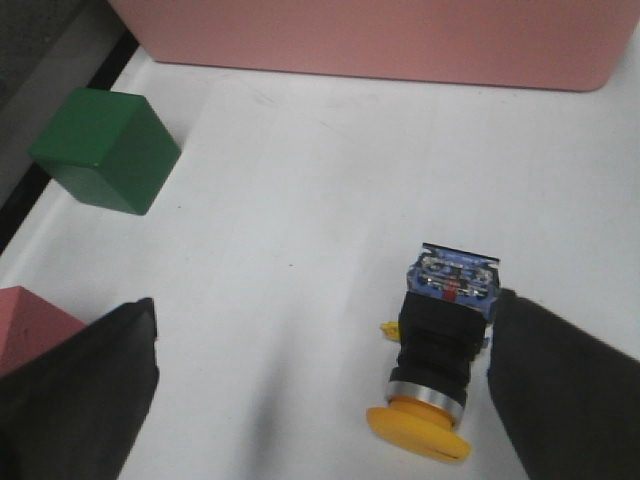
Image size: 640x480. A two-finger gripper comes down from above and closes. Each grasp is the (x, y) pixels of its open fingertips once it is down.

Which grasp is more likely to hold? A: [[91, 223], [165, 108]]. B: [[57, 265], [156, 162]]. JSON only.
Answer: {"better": "A", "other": "finger_hits_object"}

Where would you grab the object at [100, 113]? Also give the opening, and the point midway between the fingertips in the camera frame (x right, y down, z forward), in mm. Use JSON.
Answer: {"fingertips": [[67, 205], [162, 116]], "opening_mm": 76, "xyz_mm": [-121, -34, 292]}

